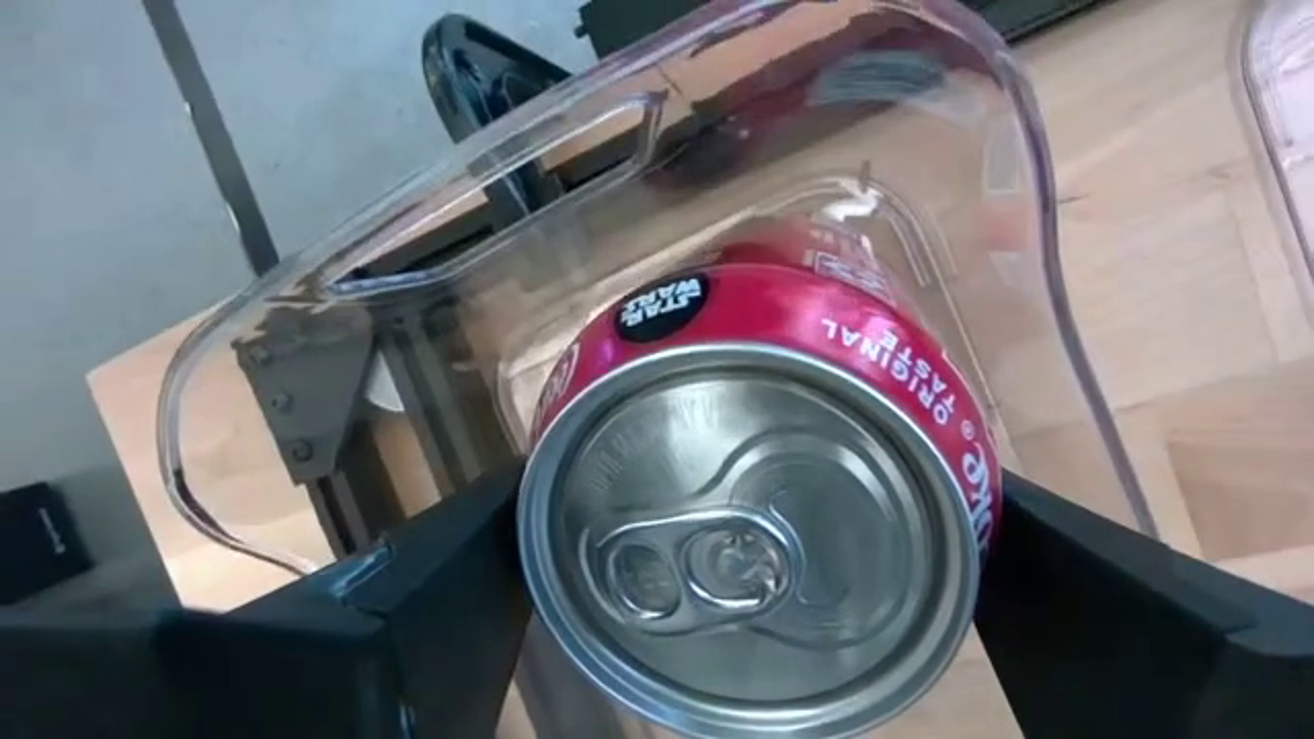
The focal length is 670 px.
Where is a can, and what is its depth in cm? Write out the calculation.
Position in the image: (760, 489)
Endpoints: (561, 643), (956, 370)
Apparent size = sqrt((956 - 561)^2 + (643 - 370)^2) = 480 px
Real size: about 5.9 cm
Distance from the camera = focal length * real size / apparent size = 670 * 5.9 / 480 = 8.2 cm
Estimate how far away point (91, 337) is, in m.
1.418
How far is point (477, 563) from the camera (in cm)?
7.8
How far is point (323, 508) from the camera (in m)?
0.231
